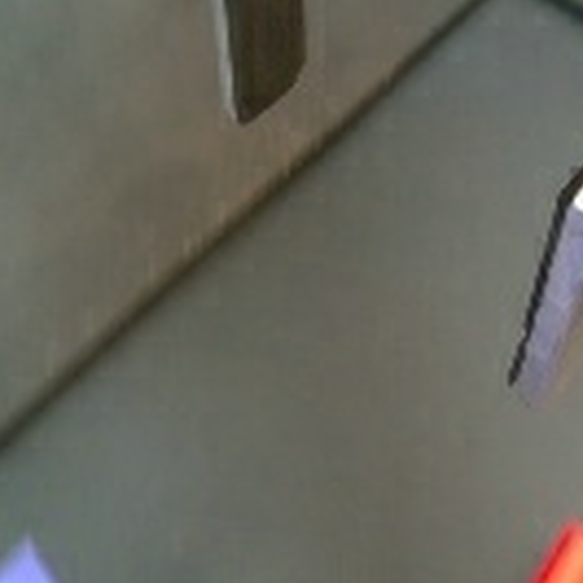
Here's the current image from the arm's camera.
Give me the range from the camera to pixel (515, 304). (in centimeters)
Around 29.8 centimeters
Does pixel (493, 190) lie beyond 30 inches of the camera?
Nope
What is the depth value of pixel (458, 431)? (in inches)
Around 10.6 inches
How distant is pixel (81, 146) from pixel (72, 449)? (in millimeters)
Around 97 millimeters
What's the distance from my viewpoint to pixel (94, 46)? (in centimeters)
Around 30.8 centimeters
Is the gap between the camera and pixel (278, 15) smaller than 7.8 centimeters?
Nope
